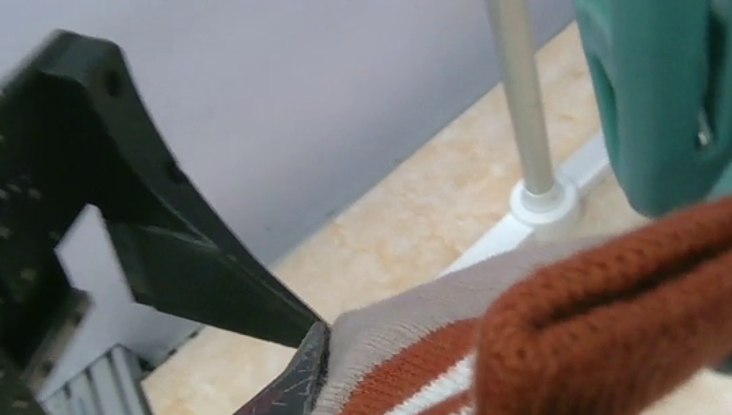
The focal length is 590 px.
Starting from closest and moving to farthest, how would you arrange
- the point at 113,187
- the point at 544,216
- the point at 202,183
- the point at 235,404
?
the point at 113,187, the point at 544,216, the point at 235,404, the point at 202,183

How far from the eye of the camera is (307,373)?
10.3 centimetres

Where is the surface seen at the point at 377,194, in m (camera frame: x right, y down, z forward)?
(0.012, -0.013, 0.620)

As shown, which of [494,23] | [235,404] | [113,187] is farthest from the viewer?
[235,404]

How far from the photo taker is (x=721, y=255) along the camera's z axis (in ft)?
0.209

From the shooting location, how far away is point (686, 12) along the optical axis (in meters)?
0.081

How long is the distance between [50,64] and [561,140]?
49.5cm

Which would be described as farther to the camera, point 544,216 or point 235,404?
point 235,404

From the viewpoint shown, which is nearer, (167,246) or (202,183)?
(167,246)

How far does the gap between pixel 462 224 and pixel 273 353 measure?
218 millimetres

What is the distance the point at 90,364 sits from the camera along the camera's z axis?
0.632 m

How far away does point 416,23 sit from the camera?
24.05 inches

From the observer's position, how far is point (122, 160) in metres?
0.164

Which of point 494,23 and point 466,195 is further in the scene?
point 466,195

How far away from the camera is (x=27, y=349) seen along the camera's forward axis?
0.585 feet

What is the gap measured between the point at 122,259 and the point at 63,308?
0.081ft

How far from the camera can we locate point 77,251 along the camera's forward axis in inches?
22.00

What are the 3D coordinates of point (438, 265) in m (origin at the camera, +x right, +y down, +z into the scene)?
(0.066, 0.053, 0.537)

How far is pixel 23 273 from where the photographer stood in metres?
0.153

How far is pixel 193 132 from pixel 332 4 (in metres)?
0.174

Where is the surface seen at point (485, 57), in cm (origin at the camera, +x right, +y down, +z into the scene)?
(13.5, -16.8, 68.0)

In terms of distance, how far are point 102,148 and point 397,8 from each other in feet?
1.553

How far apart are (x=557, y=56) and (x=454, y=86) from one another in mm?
113
